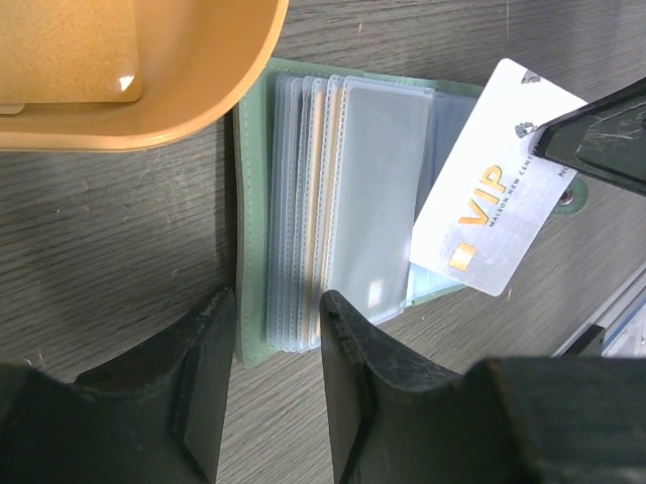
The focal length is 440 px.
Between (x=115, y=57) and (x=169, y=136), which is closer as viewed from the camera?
(x=169, y=136)

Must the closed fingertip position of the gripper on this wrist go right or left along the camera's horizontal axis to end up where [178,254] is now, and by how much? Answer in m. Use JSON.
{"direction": "left", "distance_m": 0.029}

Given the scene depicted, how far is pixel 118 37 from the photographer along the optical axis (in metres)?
0.099

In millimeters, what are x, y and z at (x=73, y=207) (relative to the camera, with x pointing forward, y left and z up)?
(109, 66, 9)

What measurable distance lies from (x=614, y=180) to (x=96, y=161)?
0.616 feet

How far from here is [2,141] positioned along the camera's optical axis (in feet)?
0.200

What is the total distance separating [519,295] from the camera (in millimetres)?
319

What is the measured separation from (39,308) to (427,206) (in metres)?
0.143

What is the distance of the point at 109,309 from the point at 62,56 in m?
0.068

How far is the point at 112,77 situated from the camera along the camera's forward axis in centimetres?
10.0

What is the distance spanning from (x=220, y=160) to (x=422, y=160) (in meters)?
0.082

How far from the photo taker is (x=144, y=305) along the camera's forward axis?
129mm

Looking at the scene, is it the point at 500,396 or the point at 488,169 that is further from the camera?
the point at 488,169

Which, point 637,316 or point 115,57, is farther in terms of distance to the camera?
point 637,316

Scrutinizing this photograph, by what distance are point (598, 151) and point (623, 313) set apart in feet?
1.427

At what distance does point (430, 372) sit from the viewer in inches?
3.09

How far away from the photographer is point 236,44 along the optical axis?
0.093m

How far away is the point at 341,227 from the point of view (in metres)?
0.150

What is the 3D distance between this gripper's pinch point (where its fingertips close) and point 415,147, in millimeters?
78

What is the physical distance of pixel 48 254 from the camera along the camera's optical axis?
107 mm

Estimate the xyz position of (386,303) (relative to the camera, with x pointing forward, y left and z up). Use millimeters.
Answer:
(182, -25, -25)

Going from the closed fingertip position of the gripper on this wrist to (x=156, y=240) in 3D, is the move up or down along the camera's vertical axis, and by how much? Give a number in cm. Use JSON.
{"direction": "up", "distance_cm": 1.9}

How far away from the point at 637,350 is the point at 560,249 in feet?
1.227

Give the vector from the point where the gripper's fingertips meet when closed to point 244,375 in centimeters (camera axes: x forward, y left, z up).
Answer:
(1.5, 1.3, -3.2)

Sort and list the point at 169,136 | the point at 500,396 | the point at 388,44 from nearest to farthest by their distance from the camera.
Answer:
the point at 500,396
the point at 169,136
the point at 388,44

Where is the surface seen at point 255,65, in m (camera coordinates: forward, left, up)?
(0.087, 0.014, 0.036)

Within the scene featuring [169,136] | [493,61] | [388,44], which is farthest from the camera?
[493,61]
